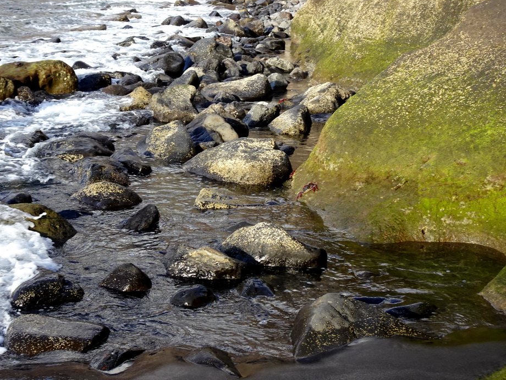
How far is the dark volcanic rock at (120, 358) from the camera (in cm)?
356.1
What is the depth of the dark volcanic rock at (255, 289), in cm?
446.1
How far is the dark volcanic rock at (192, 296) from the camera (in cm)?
432.4
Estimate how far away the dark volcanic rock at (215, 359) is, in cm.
352.0
